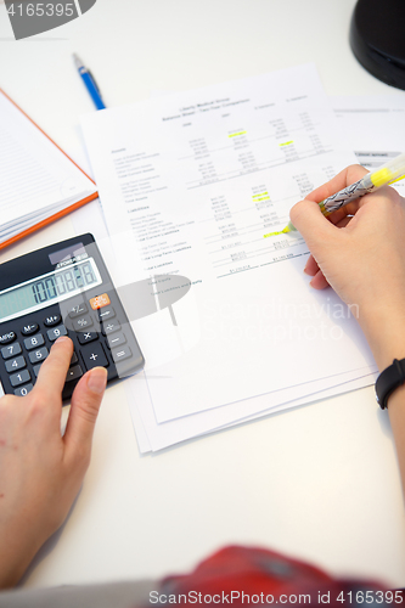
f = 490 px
To fit around the blue pen, the fingers should spread 0.4 inches.
The financial document at (224, 238) has a width of 8.5 inches.
Of the blue pen and the financial document at (224, 238), the one farther from the camera is the blue pen.
